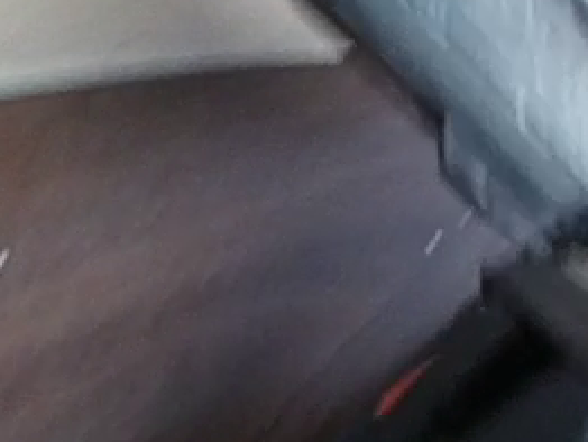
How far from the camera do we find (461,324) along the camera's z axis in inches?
5.55

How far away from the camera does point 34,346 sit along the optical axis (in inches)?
5.78

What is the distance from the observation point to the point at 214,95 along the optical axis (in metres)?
0.21

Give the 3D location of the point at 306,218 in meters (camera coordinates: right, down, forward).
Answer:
(0.003, -0.001, 0.205)

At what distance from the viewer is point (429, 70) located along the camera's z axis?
0.285 ft

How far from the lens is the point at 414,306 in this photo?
0.21 m

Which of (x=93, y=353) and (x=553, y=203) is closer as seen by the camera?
(x=553, y=203)

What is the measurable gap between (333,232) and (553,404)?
11.0cm

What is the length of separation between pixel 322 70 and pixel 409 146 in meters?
0.04

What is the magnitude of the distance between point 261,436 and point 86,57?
0.328 ft

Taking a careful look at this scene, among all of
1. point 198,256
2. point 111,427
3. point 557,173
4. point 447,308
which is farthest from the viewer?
point 447,308

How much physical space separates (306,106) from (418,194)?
0.04 meters

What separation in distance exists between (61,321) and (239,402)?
0.04 m

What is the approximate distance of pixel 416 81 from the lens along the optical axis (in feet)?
0.29

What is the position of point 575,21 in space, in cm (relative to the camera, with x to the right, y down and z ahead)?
(3.4, -2.5, 8.6)

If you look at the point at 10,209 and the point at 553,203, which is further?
the point at 10,209

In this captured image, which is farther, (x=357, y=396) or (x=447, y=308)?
(x=447, y=308)

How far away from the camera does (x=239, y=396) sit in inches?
6.56

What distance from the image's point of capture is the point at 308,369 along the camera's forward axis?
0.593ft

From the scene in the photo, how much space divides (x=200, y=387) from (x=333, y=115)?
0.10 meters

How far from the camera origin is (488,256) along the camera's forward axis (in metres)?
0.24

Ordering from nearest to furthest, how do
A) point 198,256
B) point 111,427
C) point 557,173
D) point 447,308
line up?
point 557,173, point 111,427, point 198,256, point 447,308

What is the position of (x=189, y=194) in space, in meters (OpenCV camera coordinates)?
(-0.026, -0.007, 0.188)
